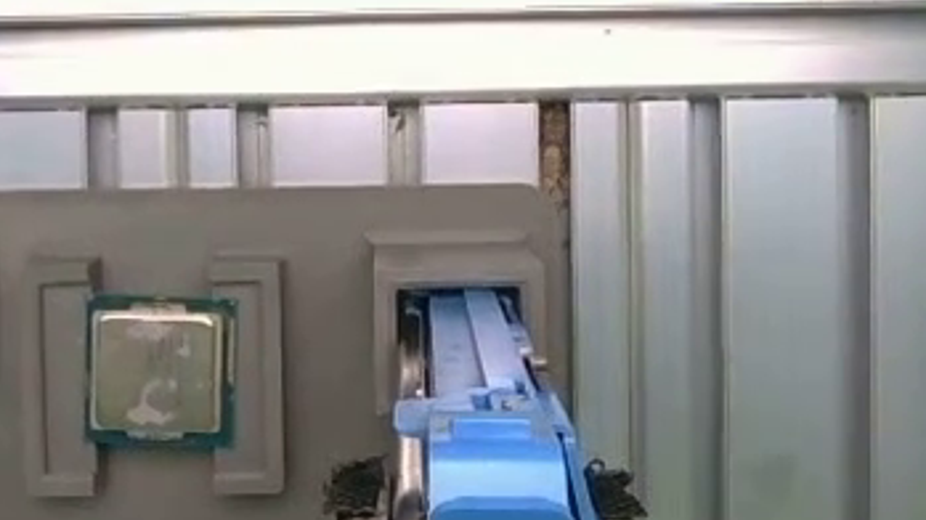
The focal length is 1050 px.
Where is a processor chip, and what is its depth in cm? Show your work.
Location: (160, 351)
Edge pixels: (160, 298), (160, 441)
Apparent span = 441 - 298 = 143 px
Actual span ~ 3.5 cm
Depth = focal length * actual span / apparent span = 1050 * 3.5 / 143 = 25.7 cm
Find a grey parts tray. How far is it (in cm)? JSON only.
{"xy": [65, 518], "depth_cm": 26.8}
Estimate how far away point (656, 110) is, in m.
0.274
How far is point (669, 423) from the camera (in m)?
0.276
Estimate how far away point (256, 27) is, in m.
0.274
